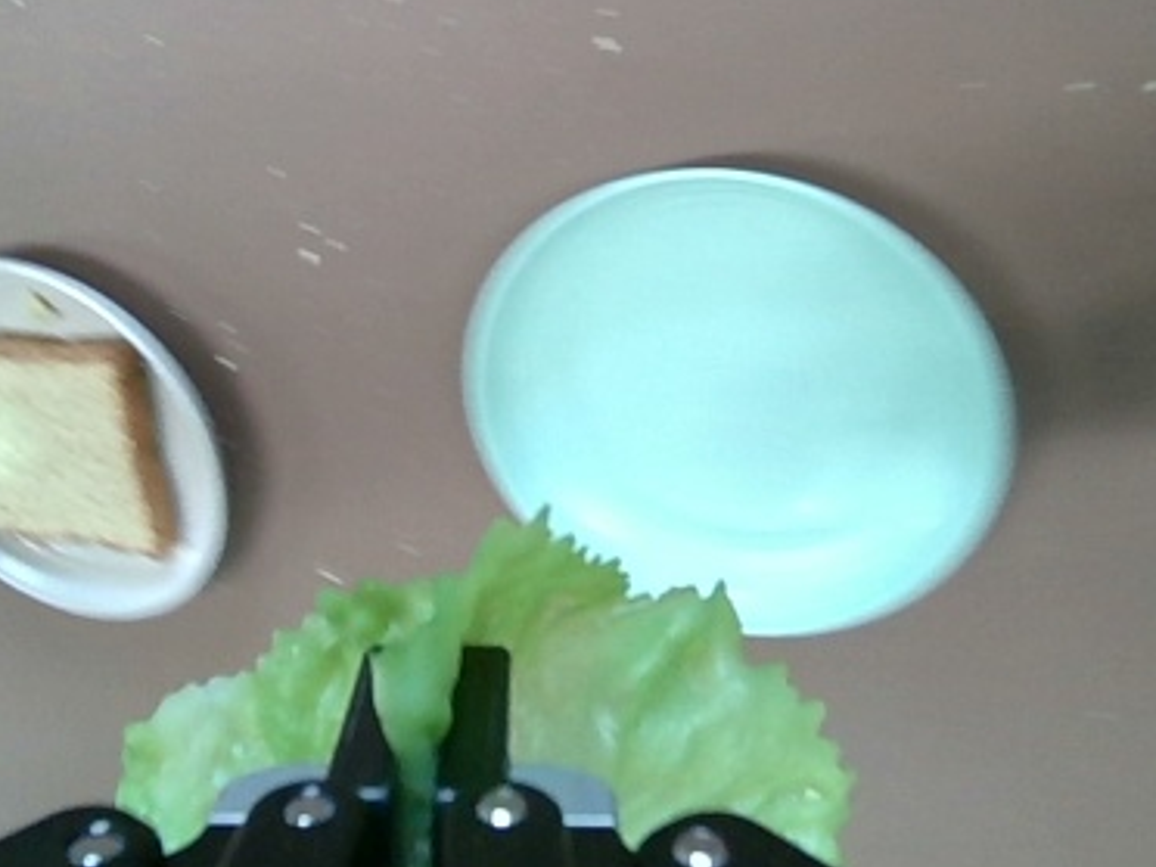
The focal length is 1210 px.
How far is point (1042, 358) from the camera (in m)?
0.43
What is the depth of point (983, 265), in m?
0.42
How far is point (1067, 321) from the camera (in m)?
0.42
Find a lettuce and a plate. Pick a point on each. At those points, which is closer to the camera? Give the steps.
Lettuce: pixel (641, 691), depth ≈ 15.0 cm
Plate: pixel (731, 374), depth ≈ 46.3 cm
Comparison: 15.0 < 46.3
Closer to the camera: lettuce
